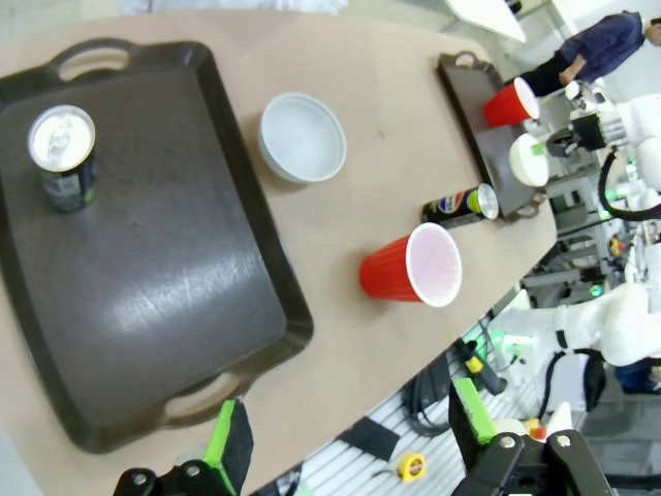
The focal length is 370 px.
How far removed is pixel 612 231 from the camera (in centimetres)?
181.2

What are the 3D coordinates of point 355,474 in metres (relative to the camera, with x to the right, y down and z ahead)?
(0.068, 0.445, 0.673)

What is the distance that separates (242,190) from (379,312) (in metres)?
0.252

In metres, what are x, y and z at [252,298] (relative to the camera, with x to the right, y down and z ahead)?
(-0.081, 0.049, 0.429)

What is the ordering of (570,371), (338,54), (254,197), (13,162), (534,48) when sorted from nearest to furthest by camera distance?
1. (13,162)
2. (254,197)
3. (338,54)
4. (570,371)
5. (534,48)

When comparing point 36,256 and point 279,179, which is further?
point 279,179

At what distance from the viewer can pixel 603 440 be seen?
2172 mm

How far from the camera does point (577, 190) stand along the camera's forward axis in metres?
1.772

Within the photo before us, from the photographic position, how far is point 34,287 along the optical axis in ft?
0.920

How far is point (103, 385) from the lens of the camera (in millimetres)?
311

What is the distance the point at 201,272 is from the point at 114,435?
201 mm

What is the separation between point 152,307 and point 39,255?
5.08 inches

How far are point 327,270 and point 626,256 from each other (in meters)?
2.245

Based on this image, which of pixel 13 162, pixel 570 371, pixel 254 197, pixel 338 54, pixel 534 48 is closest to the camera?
pixel 13 162

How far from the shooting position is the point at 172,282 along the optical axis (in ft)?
1.223

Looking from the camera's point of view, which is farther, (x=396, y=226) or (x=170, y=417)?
(x=396, y=226)

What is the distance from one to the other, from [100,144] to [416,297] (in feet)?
1.299

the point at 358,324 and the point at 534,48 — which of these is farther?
the point at 534,48

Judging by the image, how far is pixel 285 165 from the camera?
0.461m

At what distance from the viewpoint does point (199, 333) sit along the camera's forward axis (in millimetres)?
385

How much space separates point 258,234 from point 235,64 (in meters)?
0.236

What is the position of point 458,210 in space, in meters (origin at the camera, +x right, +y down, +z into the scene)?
(0.198, -0.067, 0.522)

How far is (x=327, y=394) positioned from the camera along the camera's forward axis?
1.505ft
